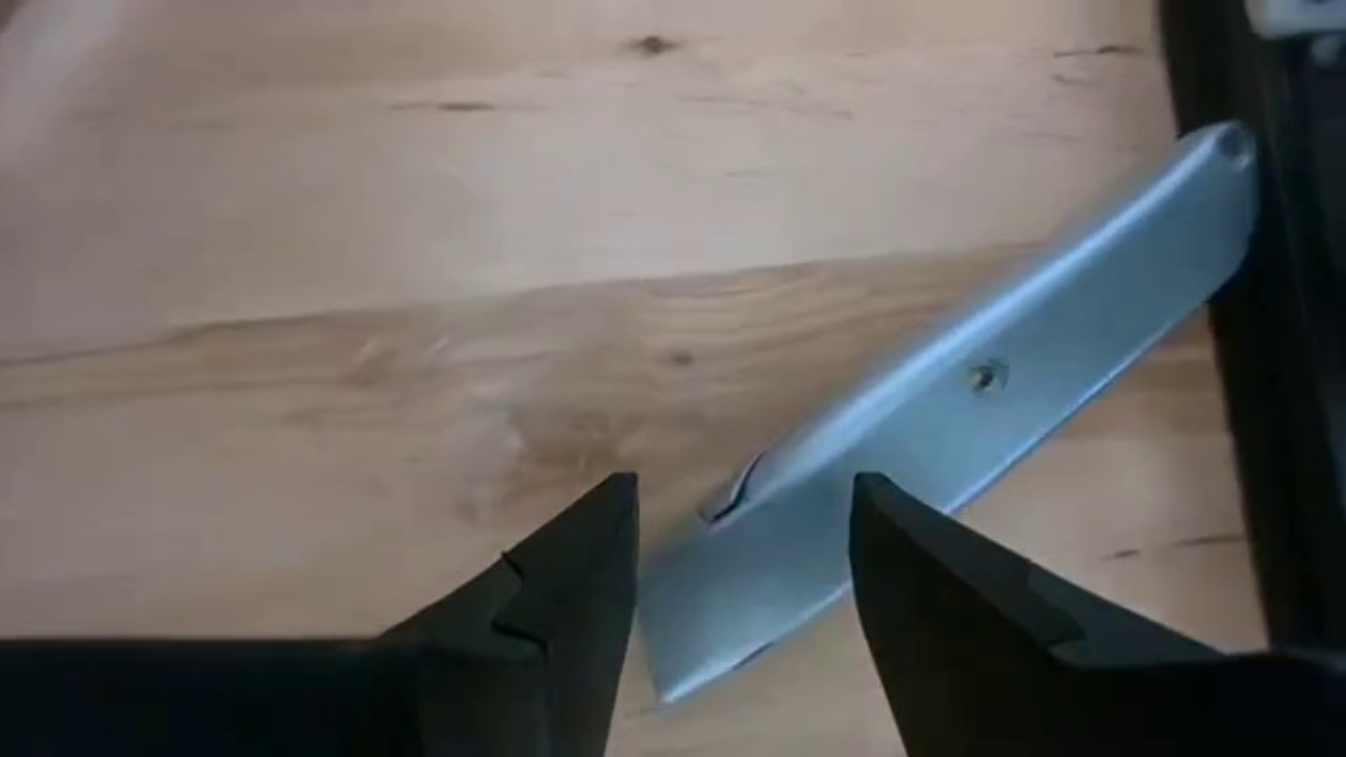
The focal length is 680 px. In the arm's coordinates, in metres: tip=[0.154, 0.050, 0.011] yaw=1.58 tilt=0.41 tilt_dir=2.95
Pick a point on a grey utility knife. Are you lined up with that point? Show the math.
Grey utility knife: pixel (957, 411)
Going straight down, the gripper lands at: (722, 485)
Offset right in the image ≈ 0.046 m
Offset up in the image ≈ 0.015 m
Image right, in the arm's axes = (cos(yaw), sin(yaw)) = (cos(1.58), sin(1.58)) = (-0.009, 1.000)
Image up, in the arm's axes = (-sin(yaw), cos(yaw)) = (-1.000, -0.009)
Move = offset right × image right + offset up × image up = 0.046 × (-0.009, 1.000) + 0.015 × (-1.000, -0.009) = (-0.015, 0.046) m
New position = tip + move = (0.154, 0.050) + (-0.015, 0.046) = (0.139, 0.096) m
Distance to move = √((-0.015)² + 0.046²) = 0.048 m
Lined up (within 0.02 m)? 0.048 ≥ 0.02, so no
